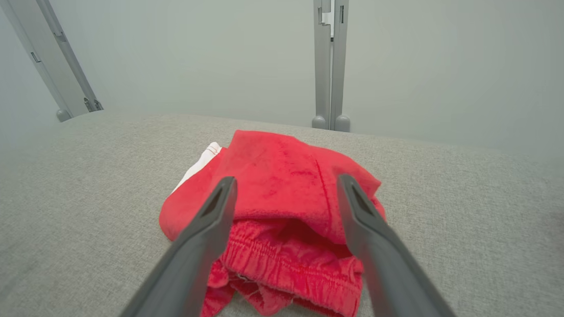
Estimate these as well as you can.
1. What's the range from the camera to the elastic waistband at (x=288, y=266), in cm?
14.2 cm
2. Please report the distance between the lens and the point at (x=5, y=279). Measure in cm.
21.0 cm
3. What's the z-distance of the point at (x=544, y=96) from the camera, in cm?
50.7 cm
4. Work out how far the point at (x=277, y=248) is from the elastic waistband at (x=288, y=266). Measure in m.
0.012 m
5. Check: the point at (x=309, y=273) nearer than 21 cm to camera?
yes
